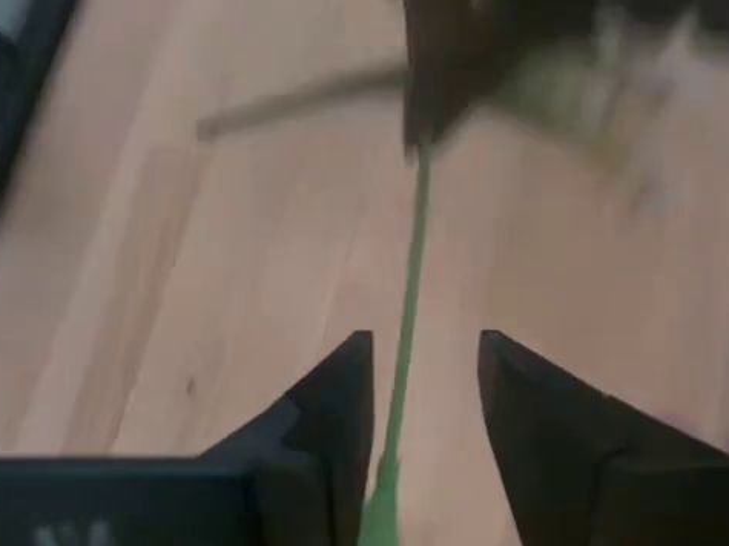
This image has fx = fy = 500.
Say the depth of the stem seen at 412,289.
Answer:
0.305 metres
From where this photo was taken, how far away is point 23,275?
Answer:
0.262 metres
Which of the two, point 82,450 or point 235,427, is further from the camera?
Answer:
Point 82,450
